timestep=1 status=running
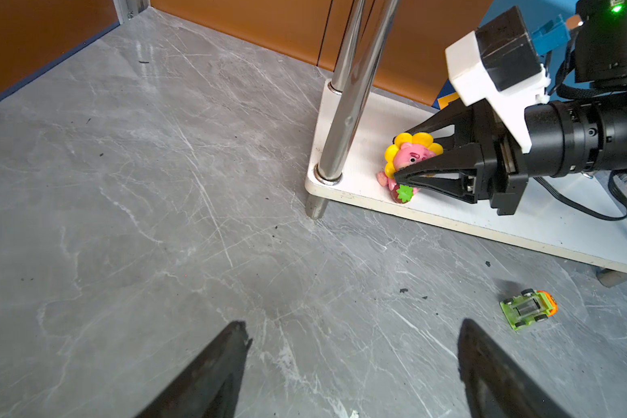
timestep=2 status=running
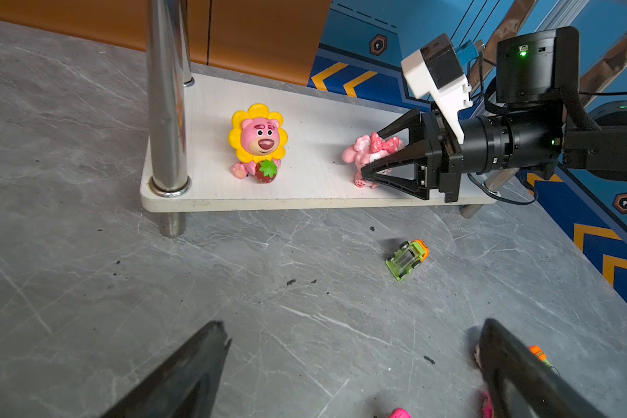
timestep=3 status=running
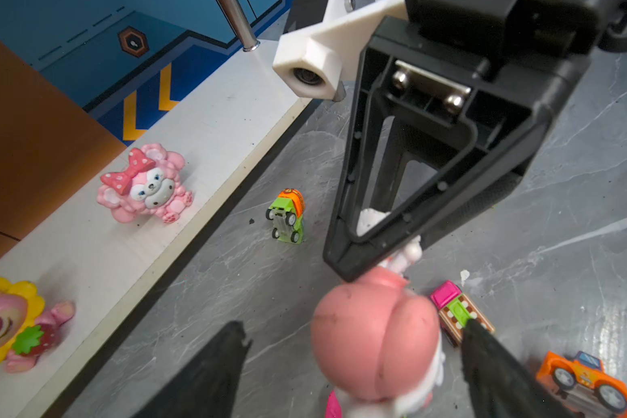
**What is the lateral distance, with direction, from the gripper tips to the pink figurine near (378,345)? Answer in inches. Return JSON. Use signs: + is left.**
{"left_in": -0.3}

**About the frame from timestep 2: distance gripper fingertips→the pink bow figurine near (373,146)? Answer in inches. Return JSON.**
{"answer_in": 9.6}

